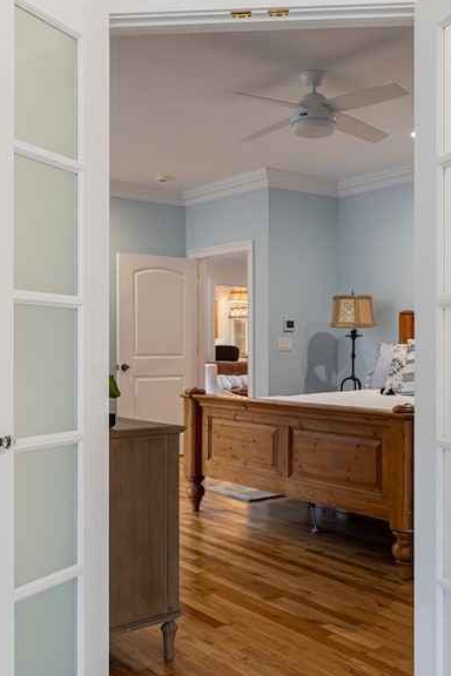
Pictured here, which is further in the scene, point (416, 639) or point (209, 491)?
point (209, 491)

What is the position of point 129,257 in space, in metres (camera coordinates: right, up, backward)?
(-0.93, 0.78, -7.41)

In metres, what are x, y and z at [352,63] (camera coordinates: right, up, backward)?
(0.72, 1.54, -4.31)

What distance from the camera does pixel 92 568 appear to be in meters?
2.09

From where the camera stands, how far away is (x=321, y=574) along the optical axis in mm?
3876

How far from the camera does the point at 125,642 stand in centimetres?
307

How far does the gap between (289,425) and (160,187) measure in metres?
3.70

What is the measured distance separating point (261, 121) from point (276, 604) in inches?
135

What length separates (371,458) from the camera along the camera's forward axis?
13.4 ft

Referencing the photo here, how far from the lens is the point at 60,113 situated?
2049 mm

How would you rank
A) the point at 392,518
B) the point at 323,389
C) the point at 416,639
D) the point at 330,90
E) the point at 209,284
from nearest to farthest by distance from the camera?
the point at 416,639
the point at 392,518
the point at 330,90
the point at 323,389
the point at 209,284

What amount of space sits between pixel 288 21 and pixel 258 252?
4865 millimetres

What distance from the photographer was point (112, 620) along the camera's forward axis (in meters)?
2.65

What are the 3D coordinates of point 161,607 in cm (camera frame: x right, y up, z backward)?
(-24, -102, -278)

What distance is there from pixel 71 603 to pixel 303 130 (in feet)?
10.7

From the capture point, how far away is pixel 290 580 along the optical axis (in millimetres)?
3769

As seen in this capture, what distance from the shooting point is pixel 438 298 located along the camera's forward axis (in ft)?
6.35

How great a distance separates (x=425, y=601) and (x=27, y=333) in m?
1.26

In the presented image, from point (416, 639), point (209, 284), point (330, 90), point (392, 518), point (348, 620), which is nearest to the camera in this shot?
point (416, 639)

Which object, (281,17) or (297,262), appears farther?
(297,262)

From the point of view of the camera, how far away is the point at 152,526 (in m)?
2.78

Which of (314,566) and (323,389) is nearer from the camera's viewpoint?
(314,566)

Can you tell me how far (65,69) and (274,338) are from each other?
507cm
